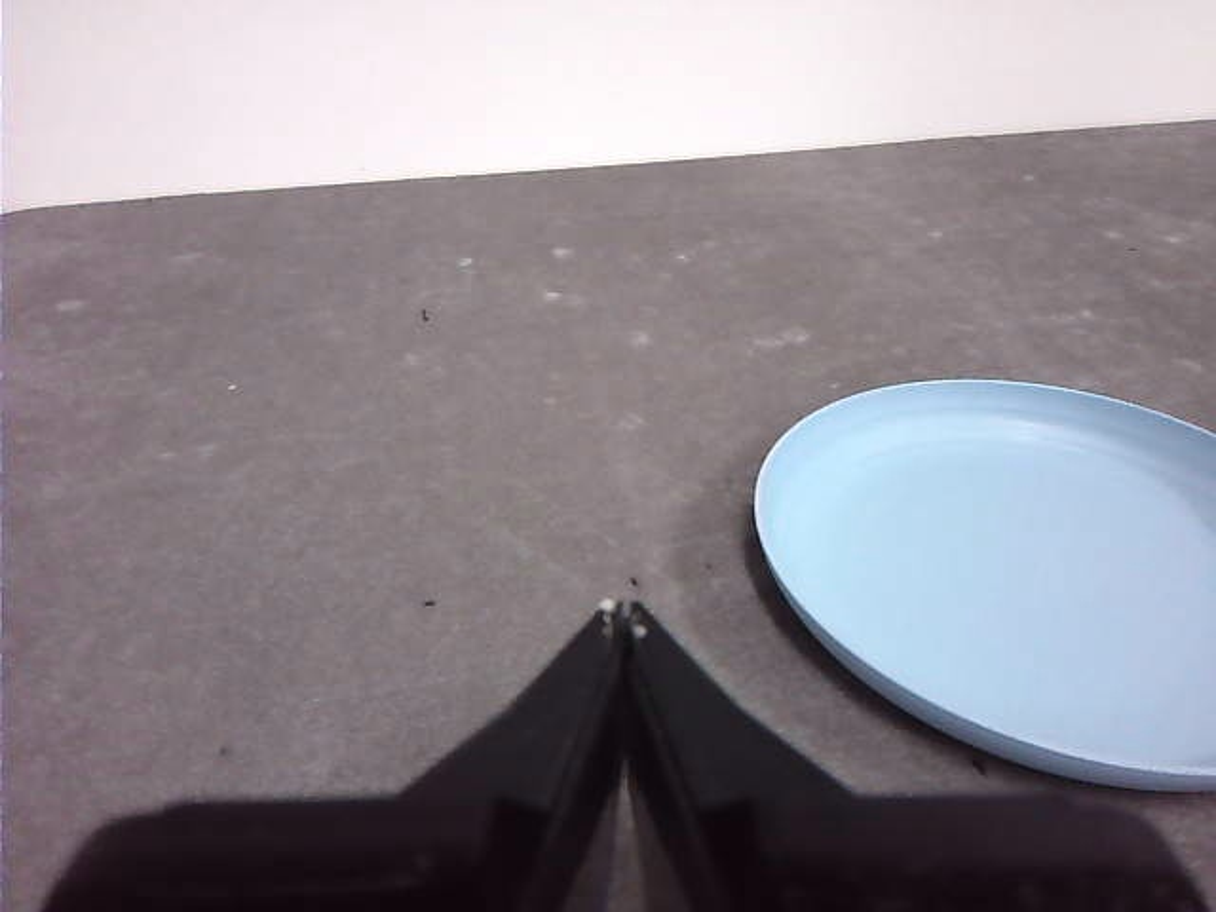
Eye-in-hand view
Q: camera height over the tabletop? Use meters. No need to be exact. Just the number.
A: 0.21
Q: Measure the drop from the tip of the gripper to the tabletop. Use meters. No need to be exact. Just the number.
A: 0.12
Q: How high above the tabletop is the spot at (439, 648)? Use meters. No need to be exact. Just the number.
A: 0.00
